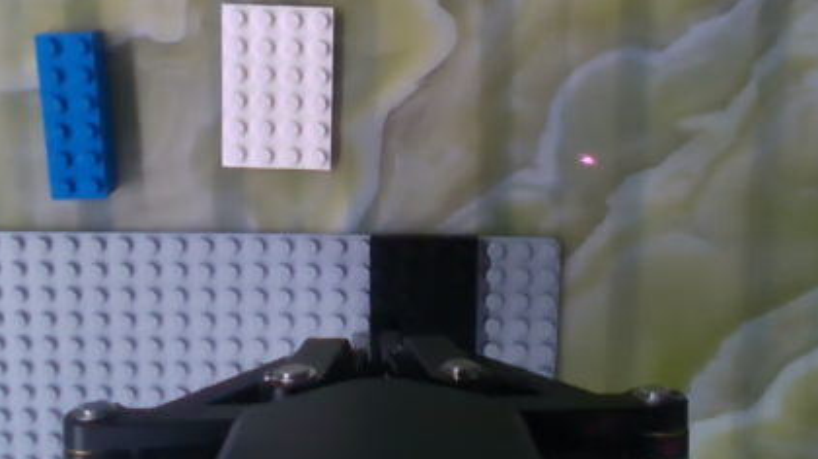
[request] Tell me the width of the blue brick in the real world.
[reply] Around 0.7 inches, I'd say.
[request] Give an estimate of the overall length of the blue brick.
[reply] About 1.9 inches.
